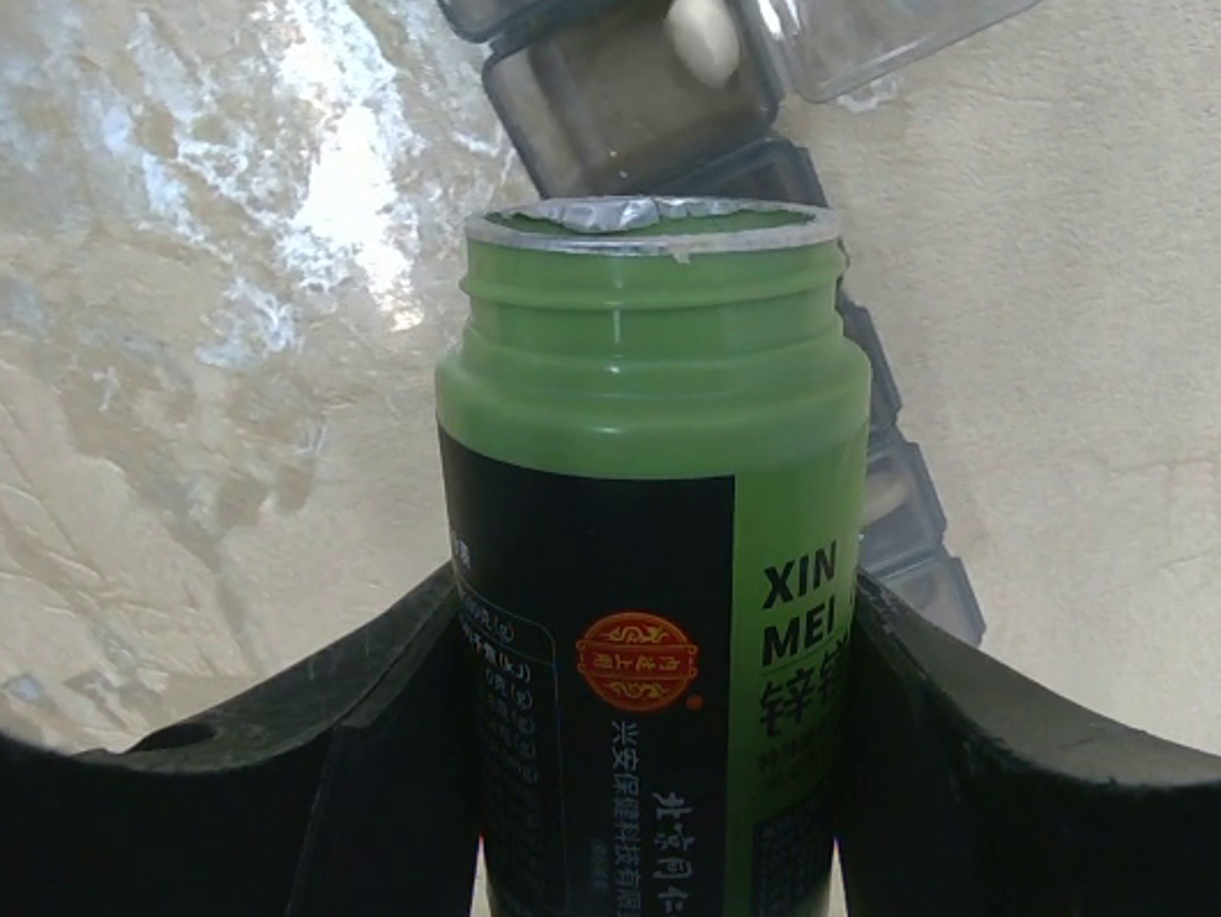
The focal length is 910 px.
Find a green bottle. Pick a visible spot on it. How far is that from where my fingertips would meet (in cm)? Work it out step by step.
Where the fingertips would meet: pixel (659, 565), depth ≈ 14.9 cm
Green bottle: pixel (653, 390), depth ≈ 8.5 cm
Ahead = object depth - fingertip depth = 8.5 - 14.9 = -6.4 cm
Right of the fingertips ≈ 0.0 cm
Down from the fingertips ≈ -2.4 cm
Total distance = √(ahead² + right² + down²) = √((-6.4)² + 0.0² + (-2.4)²) = 6.8 cm
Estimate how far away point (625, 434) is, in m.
0.085
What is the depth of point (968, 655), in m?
0.097
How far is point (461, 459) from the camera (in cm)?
9.7
